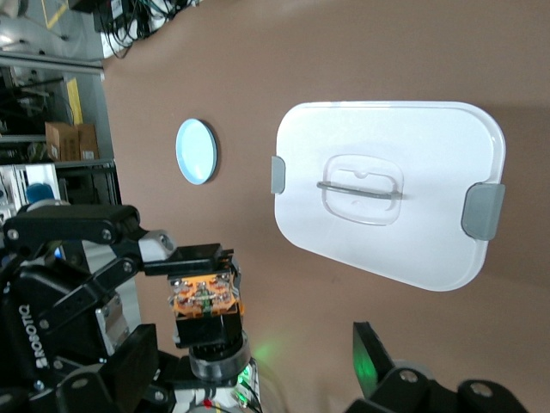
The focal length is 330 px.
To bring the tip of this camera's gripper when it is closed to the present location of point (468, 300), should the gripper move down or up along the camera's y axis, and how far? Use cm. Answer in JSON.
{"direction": "down", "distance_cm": 9.4}

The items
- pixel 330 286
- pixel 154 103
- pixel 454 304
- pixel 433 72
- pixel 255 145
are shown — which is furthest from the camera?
pixel 154 103

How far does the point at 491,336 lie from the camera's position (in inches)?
20.98

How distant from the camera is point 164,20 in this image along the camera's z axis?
0.976 m

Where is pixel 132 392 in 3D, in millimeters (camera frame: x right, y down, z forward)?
(-54, 70, 124)

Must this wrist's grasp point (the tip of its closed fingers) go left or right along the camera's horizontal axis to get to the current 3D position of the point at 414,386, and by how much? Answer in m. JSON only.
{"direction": "right", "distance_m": 0.052}

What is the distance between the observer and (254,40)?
0.760 m

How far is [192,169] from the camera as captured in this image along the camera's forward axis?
99.3 centimetres

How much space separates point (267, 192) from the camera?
32.12 inches

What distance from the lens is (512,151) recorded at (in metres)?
0.473

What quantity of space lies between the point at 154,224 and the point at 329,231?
0.905 m

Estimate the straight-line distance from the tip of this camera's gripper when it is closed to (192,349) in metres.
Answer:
0.037

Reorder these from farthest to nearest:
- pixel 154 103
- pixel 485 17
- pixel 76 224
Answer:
pixel 154 103 → pixel 485 17 → pixel 76 224

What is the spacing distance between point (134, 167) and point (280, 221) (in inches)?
35.60

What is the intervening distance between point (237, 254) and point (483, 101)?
67.7 centimetres

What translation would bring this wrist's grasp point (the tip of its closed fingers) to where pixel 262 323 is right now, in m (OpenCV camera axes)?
(-0.029, 0.258, 0.752)

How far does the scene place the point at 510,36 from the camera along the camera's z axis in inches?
17.82

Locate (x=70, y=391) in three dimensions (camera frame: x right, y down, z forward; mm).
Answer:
(-62, 55, 99)

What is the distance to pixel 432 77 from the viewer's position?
0.525m

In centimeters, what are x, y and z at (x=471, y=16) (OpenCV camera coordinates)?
(28.2, -27.7, 47.8)

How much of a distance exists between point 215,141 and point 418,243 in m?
0.641

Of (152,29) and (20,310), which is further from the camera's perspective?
(152,29)

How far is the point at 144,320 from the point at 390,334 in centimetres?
118.8

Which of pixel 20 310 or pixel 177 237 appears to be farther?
pixel 177 237

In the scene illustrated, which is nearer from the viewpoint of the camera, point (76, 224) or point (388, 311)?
point (76, 224)

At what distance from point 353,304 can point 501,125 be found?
16.78 inches

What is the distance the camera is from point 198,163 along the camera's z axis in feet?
3.184
